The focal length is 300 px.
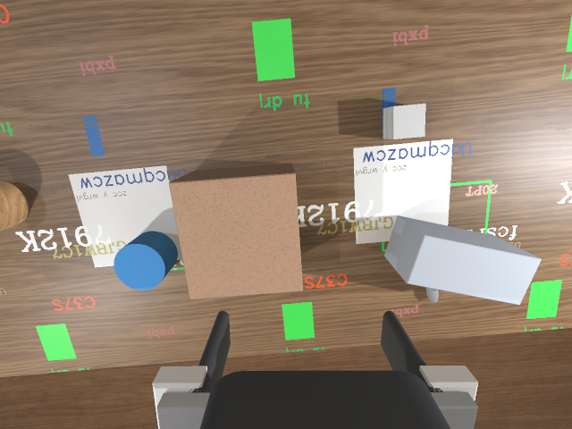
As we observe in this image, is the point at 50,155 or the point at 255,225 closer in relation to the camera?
the point at 255,225

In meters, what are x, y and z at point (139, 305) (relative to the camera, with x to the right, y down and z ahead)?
(-0.154, 0.096, 0.315)

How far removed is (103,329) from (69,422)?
1.760 metres

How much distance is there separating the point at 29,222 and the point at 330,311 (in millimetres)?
312

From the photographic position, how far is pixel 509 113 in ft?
0.882

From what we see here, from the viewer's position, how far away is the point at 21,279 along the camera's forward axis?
305 millimetres

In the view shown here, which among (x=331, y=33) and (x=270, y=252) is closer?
(x=270, y=252)

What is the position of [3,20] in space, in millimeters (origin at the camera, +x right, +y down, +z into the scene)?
(-229, -158, 243)

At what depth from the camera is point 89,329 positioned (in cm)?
32.2

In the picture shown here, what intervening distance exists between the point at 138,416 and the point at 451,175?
1859 millimetres

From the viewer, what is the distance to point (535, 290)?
12.52 inches

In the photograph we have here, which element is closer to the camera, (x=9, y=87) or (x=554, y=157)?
(x=9, y=87)

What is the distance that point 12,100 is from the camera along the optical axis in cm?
25.9

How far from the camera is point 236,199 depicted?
21.7 centimetres

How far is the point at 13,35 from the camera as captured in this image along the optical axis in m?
0.246

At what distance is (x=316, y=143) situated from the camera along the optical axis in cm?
27.3

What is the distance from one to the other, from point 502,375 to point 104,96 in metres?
1.952
